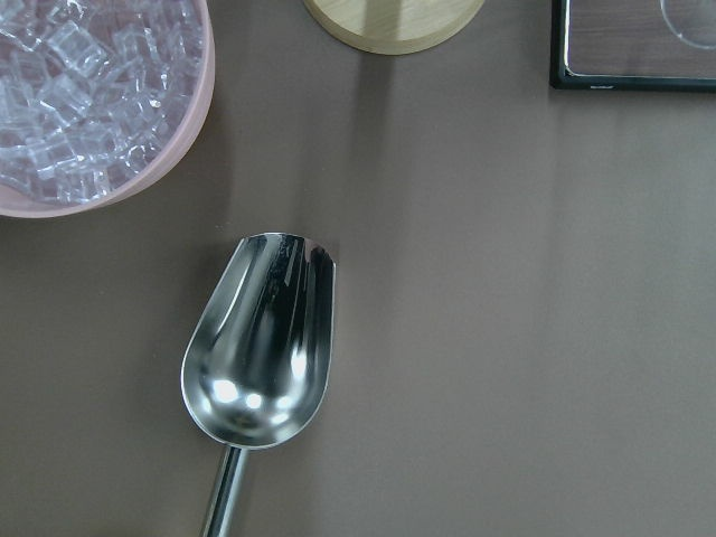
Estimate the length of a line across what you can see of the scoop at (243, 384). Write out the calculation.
Physical size ≈ 9.7 cm
Endpoints: (181, 377), (324, 394)
Apparent size = √((324 − 181)² + (394 − 377)²) = 144 px
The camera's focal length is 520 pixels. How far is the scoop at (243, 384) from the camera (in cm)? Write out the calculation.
Distance from the camera = focal length × physical size ÷ apparent size = 520 × 9.7 ÷ 144 = 35.0 cm
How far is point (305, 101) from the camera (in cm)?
38.6
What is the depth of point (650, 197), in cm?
38.4
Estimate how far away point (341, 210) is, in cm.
38.8
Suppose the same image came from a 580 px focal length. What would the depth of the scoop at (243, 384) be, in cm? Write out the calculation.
Distance from the camera = focal length × physical size ÷ apparent size = 580 × 9.7 ÷ 144 = 39.1 cm
